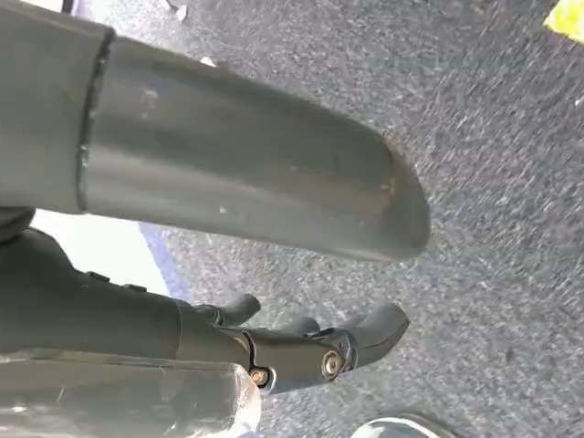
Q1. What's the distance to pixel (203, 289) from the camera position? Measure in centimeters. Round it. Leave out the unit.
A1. 140

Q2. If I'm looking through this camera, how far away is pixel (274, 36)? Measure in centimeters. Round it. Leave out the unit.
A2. 116

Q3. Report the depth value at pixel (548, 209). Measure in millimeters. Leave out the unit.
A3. 648

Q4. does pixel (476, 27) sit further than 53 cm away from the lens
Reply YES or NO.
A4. YES

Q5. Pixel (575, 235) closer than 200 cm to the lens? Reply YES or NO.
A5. YES

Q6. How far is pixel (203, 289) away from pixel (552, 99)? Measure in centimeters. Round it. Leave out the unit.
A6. 116

